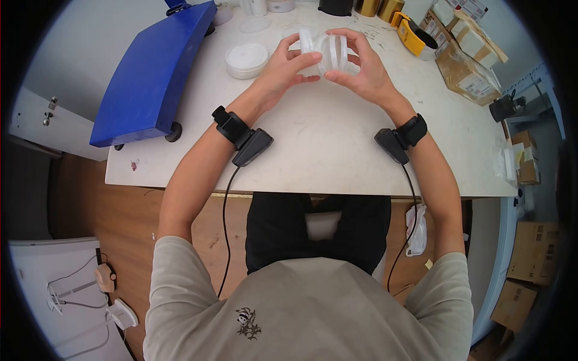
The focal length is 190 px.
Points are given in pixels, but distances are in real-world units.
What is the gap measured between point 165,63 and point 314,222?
62.7 cm

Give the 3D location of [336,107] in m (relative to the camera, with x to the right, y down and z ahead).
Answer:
(0.091, -0.148, 0.317)

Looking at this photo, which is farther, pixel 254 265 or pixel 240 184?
pixel 254 265

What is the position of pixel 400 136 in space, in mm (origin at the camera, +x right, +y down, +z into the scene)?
(186, -84, 258)

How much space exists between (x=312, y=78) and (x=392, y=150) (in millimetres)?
192

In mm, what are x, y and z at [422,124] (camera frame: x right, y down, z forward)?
(216, -100, 226)

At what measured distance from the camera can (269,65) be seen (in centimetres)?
23.0

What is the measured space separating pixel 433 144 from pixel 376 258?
1.189 feet

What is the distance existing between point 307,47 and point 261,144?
16.4 cm

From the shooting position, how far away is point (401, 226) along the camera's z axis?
3.134 feet

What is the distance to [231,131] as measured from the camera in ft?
0.832

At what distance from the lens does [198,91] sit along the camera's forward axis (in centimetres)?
33.6

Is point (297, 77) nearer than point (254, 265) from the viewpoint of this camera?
Yes

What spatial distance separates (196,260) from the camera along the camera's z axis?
0.243 metres

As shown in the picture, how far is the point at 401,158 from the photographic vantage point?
0.893 ft

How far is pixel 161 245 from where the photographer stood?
221 millimetres

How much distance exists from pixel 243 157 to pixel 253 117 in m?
0.065

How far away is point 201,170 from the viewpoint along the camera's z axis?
10.14 inches

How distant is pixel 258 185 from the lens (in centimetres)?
31.1

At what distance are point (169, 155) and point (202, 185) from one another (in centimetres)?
14.9
